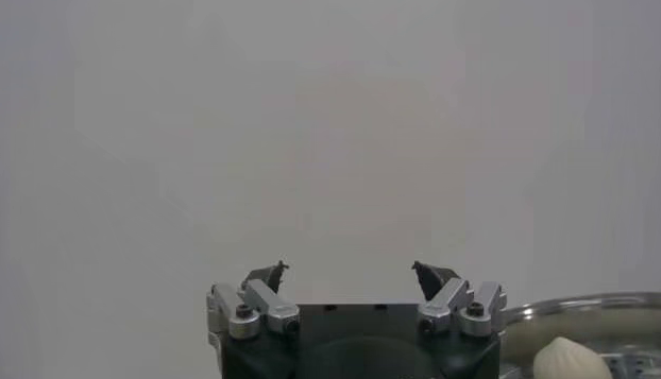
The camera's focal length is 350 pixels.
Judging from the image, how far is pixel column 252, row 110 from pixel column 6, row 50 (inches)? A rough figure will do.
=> Around 14 inches.
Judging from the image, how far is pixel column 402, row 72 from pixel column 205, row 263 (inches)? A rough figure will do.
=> Around 16 inches.
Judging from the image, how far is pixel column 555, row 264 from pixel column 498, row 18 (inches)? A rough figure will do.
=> Around 15 inches.
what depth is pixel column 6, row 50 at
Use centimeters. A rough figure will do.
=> It's roughly 48 centimeters from the lens.
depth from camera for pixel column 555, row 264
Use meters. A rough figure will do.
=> Somewhere near 0.54 meters.
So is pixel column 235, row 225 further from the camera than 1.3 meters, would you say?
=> Nope
